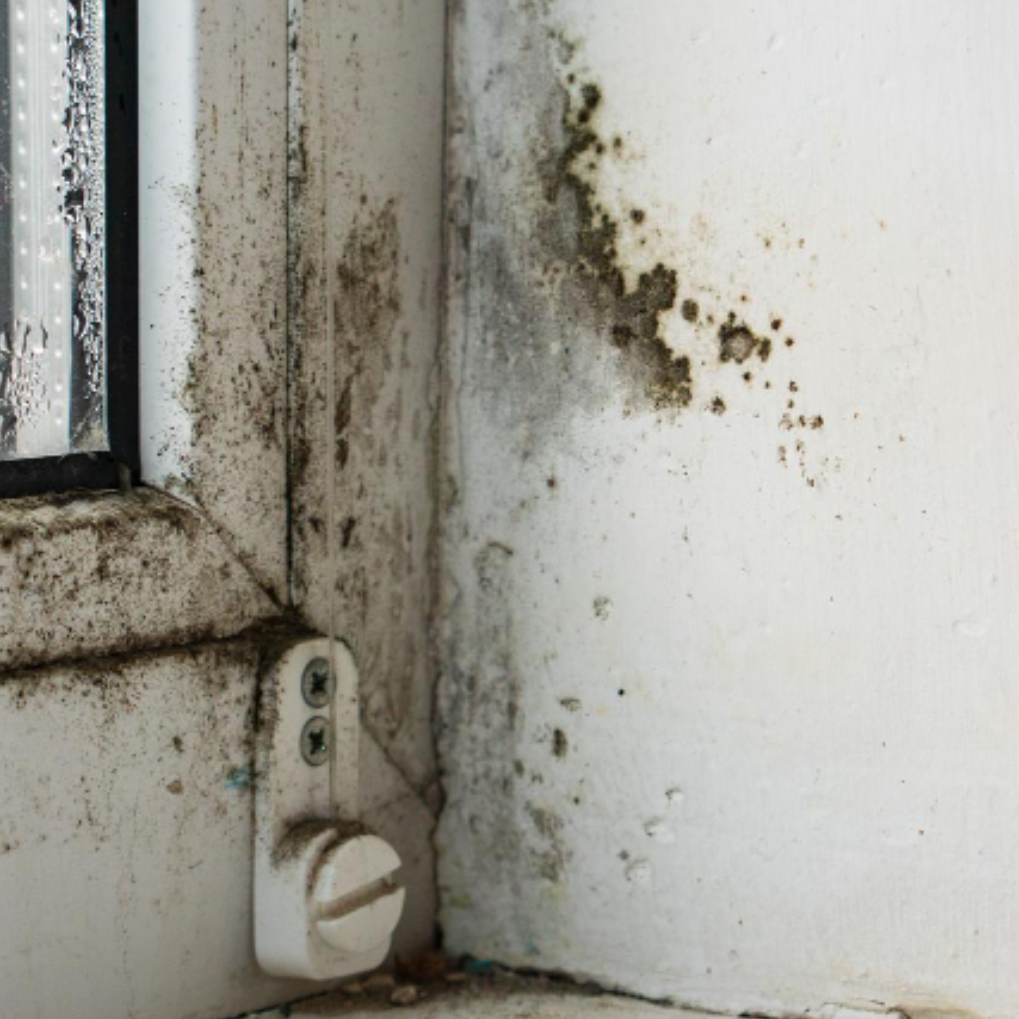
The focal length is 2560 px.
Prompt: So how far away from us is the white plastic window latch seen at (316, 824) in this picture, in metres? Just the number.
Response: 0.488

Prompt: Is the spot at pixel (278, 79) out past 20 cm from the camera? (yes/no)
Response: Yes

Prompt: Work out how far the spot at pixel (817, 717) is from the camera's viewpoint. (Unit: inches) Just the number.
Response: 18.8

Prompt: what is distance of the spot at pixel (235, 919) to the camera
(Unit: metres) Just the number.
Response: 0.482

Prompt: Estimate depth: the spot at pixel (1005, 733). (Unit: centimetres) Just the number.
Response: 46.1

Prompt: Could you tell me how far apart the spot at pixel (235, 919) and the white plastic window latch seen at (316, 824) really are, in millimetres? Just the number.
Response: 23

